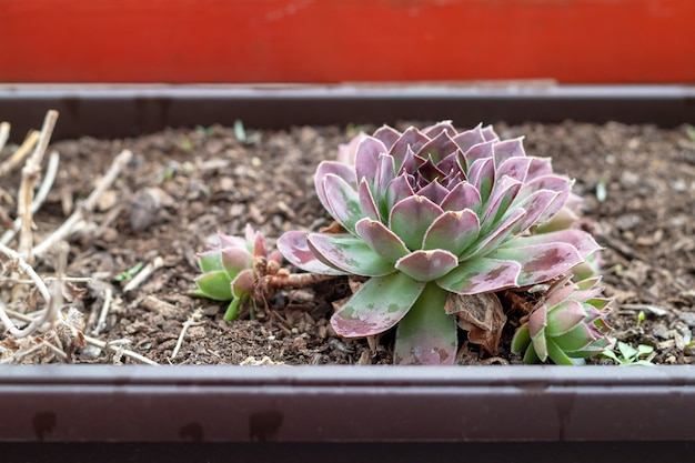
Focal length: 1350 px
Tell me if the sempervivum rosette at (433, 231) would slide into a 50 millimetres opening without touching the sides. Return a boolean. false
which one closer to camera, the dried twig at (29, 185) or the green leaf at (376, 305)? The green leaf is the nearer one.
Along whichever side is longest, how long is the dried twig at (29, 185)? Around 53 millimetres long.
I'm wondering whether the green leaf at (376, 305) is less wide than 40 millimetres. Return a boolean. true
Give your best guess for how wide the dried twig at (29, 185) is. It's about 5 millimetres across.
